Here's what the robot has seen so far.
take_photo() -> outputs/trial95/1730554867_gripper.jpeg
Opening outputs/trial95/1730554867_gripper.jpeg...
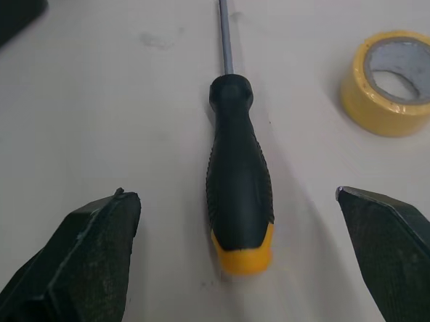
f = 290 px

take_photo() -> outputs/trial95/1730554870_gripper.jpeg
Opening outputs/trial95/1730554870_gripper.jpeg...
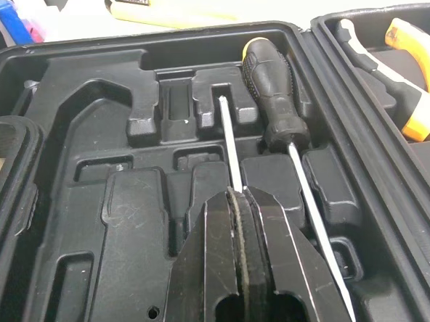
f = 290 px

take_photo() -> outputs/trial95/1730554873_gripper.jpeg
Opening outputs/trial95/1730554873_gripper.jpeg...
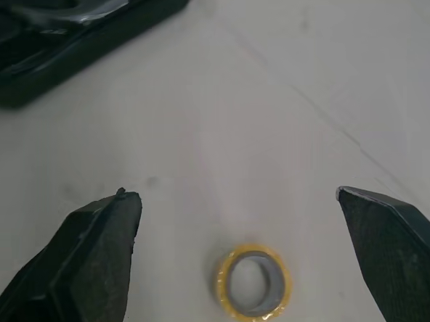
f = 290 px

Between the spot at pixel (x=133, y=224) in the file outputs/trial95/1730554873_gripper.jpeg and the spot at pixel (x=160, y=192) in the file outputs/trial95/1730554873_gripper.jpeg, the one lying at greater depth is the spot at pixel (x=160, y=192) in the file outputs/trial95/1730554873_gripper.jpeg.
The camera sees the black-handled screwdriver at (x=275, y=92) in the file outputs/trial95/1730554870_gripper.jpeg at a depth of 14.4 cm.
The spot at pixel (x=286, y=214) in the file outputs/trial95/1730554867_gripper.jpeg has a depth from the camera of 11.3 cm.
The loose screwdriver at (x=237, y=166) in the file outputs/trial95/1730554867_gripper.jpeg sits 10.2 cm from the camera.
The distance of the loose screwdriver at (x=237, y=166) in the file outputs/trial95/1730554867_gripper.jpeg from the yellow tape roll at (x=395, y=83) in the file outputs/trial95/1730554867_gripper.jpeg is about 9.7 cm.
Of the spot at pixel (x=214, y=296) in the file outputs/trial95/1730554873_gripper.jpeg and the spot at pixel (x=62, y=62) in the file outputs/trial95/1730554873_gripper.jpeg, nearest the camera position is the spot at pixel (x=214, y=296) in the file outputs/trial95/1730554873_gripper.jpeg.
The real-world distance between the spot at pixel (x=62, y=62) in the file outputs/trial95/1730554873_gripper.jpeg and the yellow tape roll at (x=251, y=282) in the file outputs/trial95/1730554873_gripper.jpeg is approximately 19.8 cm.
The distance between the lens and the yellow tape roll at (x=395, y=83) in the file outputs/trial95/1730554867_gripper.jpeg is 13.8 cm.
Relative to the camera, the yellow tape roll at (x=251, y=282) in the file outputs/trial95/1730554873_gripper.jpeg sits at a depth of 17.6 cm.
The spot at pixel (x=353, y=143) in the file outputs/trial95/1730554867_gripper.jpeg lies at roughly 12.6 cm from the camera.
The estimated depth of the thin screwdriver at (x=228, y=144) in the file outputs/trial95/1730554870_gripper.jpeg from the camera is 13.3 cm.
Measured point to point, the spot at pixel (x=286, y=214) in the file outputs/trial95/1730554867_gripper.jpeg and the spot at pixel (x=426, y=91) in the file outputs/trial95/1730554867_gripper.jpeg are 9.0 cm apart.
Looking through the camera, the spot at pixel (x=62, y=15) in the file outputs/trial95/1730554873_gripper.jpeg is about 21.2 cm away.
